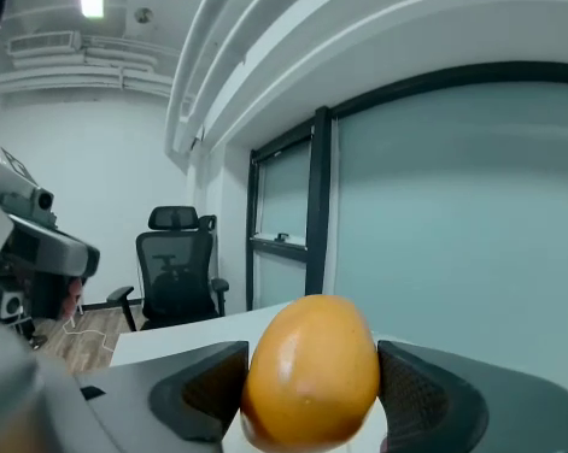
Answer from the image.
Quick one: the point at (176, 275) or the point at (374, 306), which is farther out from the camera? the point at (176, 275)
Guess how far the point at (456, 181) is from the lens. 54.0 cm
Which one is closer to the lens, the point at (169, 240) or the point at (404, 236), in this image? the point at (404, 236)
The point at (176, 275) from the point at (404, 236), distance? 140.7 cm
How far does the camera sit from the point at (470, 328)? 42.2 cm
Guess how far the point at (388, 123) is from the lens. 79.3 cm
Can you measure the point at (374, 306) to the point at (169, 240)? 138.5 cm
